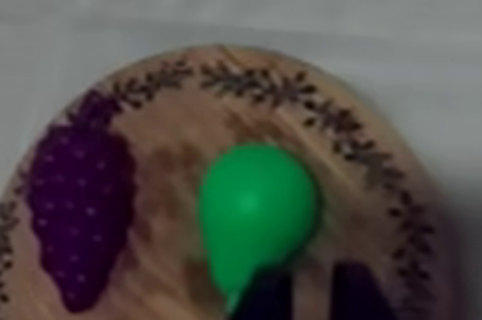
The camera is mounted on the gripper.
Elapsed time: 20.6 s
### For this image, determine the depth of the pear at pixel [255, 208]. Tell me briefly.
Looks like 389 mm.

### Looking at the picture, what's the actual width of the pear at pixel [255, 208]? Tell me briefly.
70 mm or so.

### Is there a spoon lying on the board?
No, there is no spoon on the board.

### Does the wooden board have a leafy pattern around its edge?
Yes, a dark leafy pattern runs around its edge.

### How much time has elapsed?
20.6 seconds

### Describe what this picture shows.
A round wooden board with a leafy border holds a purple toy bunch of grapes and a bright green pear-shaped object, with dark gripper fingers at the bottom of the view.

